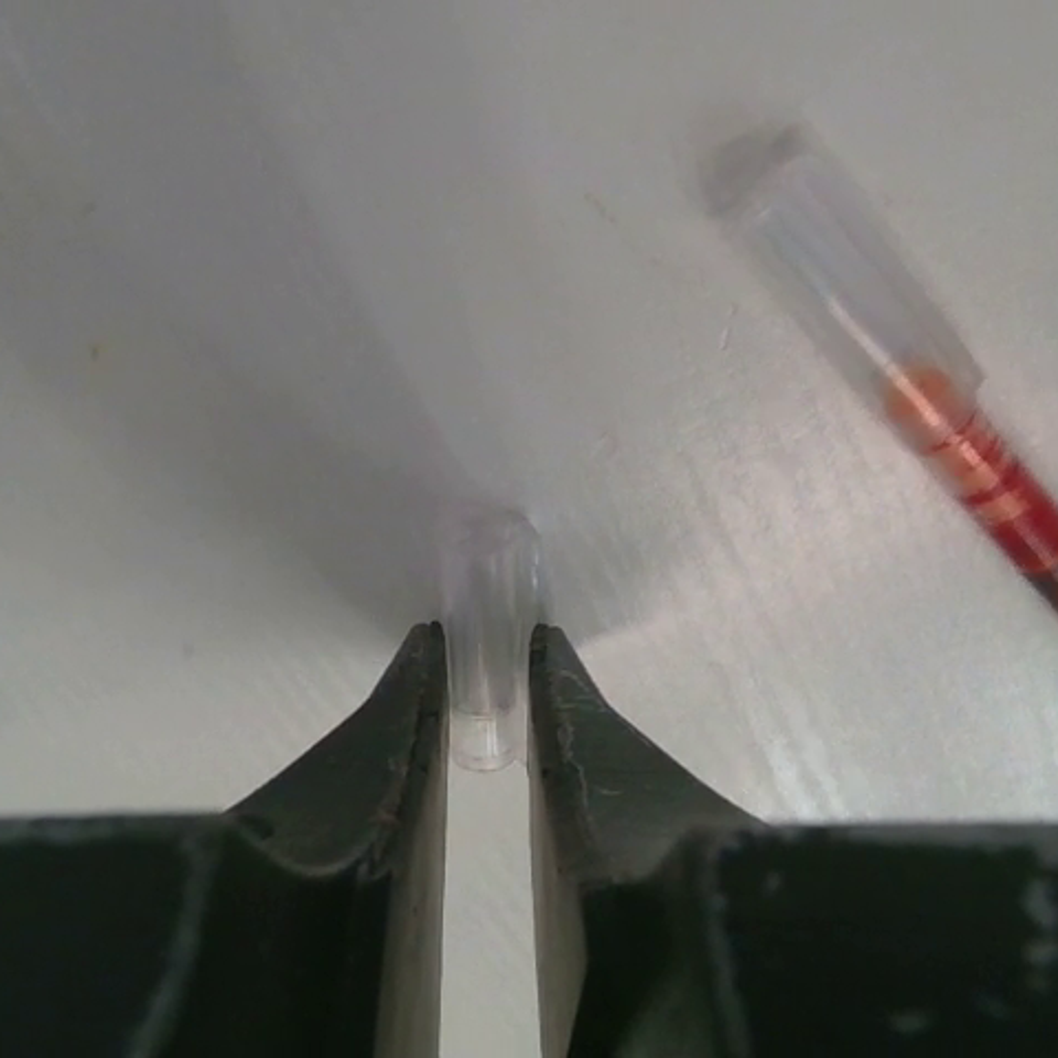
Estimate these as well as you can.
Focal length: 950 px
**Question:** Guess the length of the pen cap at (x=790, y=208). [inches]
**Answer:** 1.6 in.

**Question:** What's the range from the camera to the pen cap at (x=790, y=208)? [inches]
**Answer:** 4.7 in.

